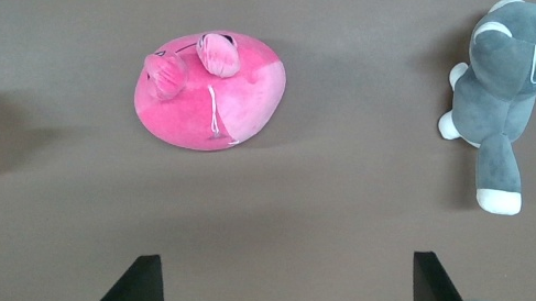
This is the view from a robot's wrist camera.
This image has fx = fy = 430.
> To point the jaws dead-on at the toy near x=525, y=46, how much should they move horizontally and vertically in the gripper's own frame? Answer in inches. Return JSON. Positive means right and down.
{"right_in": 9.6, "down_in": -3.5}
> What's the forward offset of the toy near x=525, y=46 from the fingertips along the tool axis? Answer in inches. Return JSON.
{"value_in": 12.4}
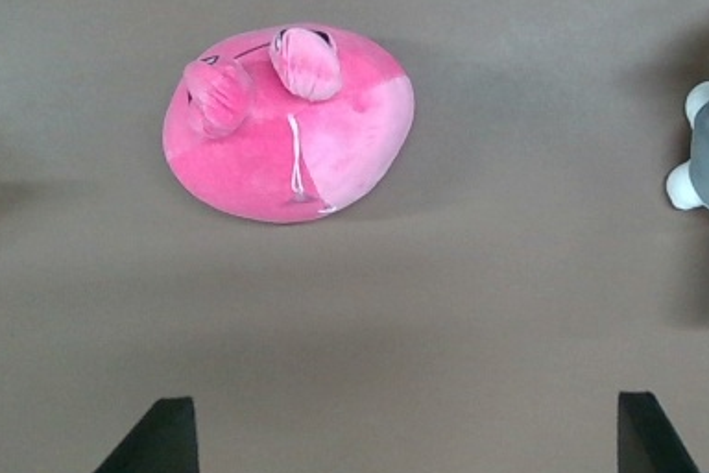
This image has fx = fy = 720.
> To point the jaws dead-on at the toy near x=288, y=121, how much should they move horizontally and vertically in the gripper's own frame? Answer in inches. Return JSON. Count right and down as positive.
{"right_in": -3.8, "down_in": -1.6}
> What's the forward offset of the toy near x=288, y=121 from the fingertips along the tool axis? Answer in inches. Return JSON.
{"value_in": 12.4}
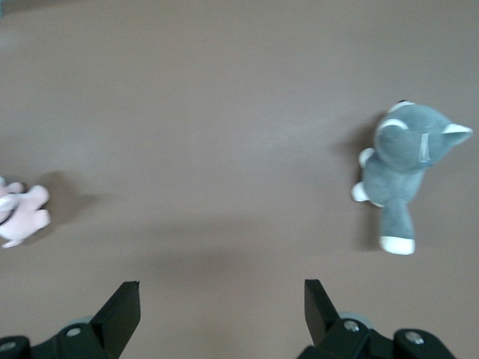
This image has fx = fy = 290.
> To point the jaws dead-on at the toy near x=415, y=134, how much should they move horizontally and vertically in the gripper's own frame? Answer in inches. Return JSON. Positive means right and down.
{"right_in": 11.3, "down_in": -3.8}
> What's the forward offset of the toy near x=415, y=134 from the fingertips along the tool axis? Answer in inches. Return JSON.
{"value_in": 11.7}
